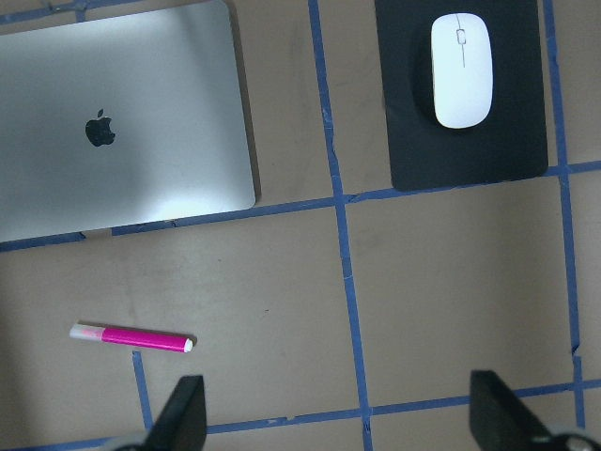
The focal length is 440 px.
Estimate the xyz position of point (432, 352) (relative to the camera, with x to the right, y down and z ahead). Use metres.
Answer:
(0.144, 0.141, 0.485)

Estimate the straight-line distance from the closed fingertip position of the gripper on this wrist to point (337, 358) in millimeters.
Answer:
341

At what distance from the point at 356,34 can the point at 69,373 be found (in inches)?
19.31

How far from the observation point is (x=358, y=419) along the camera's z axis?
495 millimetres

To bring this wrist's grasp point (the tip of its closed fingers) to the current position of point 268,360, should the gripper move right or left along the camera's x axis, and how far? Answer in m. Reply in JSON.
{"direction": "left", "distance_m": 0.050}

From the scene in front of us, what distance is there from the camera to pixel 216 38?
450 mm

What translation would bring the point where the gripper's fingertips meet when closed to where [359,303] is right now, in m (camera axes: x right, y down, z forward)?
(0.051, 0.028, 0.321)

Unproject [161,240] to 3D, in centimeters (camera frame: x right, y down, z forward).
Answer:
(-15.5, 1.6, 48.0)

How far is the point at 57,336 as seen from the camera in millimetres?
495

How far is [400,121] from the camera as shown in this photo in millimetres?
459

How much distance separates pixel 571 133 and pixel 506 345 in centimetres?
23.7

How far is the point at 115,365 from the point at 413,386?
338mm

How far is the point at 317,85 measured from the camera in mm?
458

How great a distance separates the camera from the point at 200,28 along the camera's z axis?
44.9cm

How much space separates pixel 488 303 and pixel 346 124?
0.249 metres

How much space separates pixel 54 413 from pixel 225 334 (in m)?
0.225

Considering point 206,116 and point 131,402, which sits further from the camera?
point 131,402

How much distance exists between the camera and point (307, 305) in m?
0.483

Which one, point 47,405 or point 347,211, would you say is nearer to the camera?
point 347,211

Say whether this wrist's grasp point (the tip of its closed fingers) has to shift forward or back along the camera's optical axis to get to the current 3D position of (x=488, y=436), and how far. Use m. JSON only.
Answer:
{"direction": "back", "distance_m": 0.029}

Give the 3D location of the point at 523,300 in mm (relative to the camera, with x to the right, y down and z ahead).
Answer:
(241, 81, 476)

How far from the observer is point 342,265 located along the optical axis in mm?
477

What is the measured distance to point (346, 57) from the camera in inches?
17.87

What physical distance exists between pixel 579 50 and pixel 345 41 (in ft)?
0.796

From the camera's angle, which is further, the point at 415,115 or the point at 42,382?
the point at 42,382
